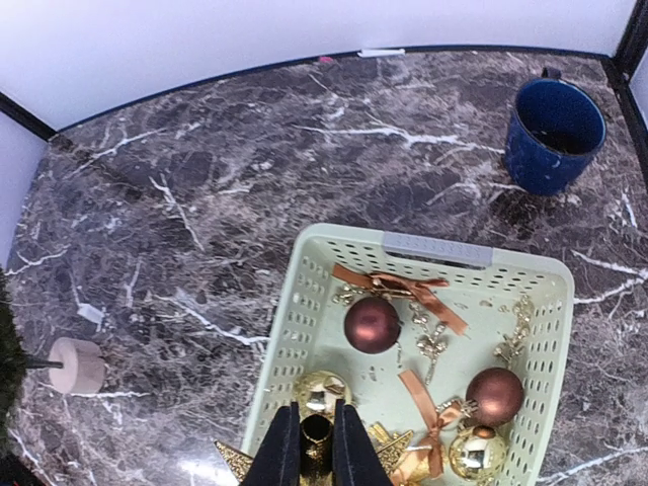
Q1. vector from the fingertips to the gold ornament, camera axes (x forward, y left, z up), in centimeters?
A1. (-0.2, 2.6, -1.5)

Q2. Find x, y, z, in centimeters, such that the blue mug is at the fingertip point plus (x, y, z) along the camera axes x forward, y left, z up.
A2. (18.9, -24.7, 17.3)

